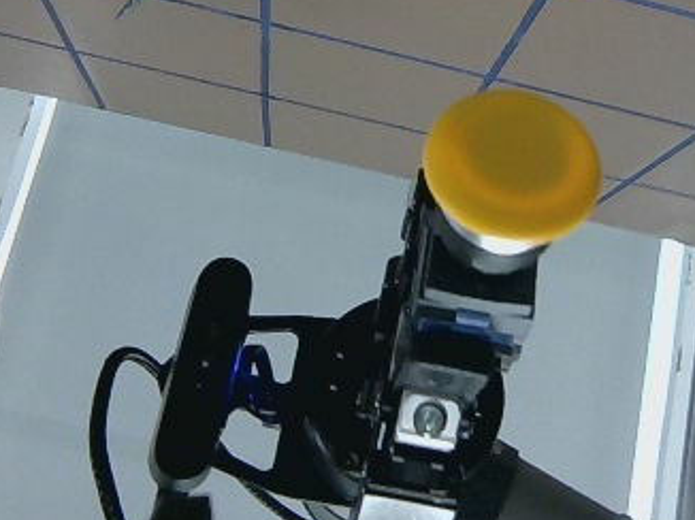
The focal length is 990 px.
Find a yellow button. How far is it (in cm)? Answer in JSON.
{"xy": [510, 165], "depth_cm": 31.4}
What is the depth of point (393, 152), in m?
1.362
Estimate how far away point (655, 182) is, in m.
1.268
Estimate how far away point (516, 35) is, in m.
0.923
